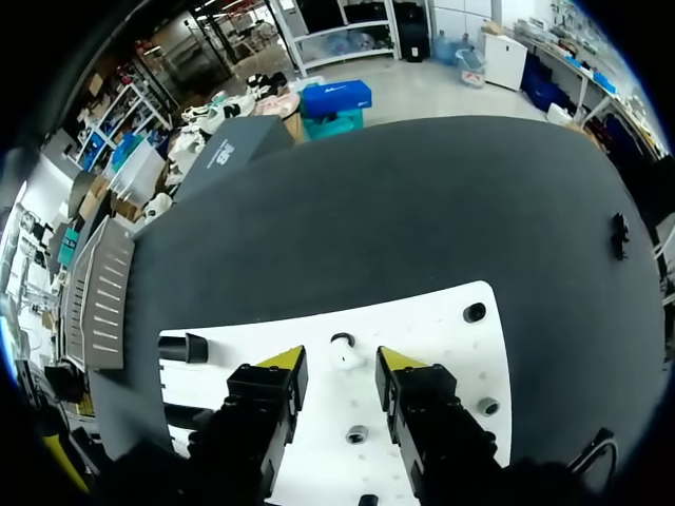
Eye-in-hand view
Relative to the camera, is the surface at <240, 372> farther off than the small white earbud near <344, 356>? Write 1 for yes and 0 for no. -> 0
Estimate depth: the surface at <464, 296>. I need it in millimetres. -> 122 millimetres
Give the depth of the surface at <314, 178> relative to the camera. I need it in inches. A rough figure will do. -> 8 inches
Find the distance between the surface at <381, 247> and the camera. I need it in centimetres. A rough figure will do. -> 16 centimetres
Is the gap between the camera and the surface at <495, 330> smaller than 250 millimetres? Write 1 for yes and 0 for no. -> 1
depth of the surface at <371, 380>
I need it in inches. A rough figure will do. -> 5 inches
